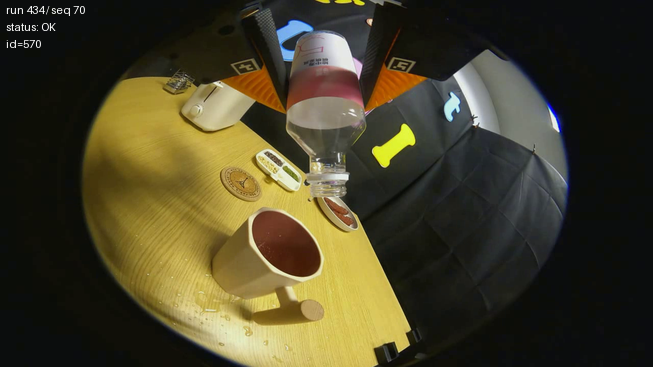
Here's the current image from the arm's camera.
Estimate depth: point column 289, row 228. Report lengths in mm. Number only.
166
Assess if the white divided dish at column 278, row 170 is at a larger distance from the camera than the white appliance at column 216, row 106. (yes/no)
Yes.
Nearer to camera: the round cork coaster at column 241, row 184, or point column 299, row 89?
point column 299, row 89
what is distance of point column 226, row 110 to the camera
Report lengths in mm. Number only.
304
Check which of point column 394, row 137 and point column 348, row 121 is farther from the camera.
point column 394, row 137
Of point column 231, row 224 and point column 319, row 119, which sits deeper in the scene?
point column 231, row 224
